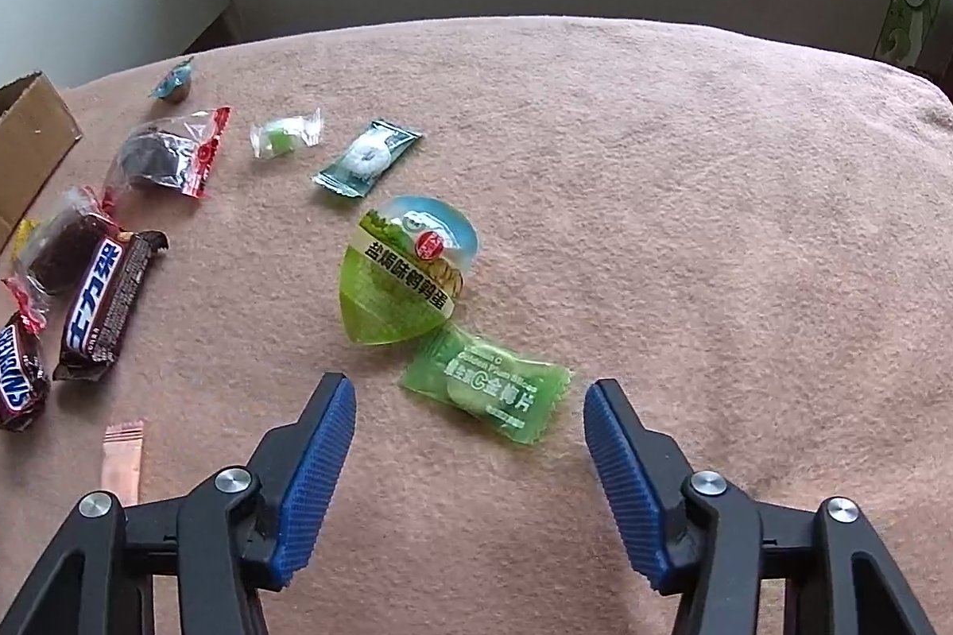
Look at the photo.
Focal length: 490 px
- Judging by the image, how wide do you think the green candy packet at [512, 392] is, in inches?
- 0.8 inches or so.
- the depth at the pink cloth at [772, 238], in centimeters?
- Somewhere near 15.4 centimeters.
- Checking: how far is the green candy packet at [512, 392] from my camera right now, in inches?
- Estimated at 5.3 inches.
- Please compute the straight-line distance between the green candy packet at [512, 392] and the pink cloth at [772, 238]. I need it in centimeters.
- Around 11.1 centimeters.
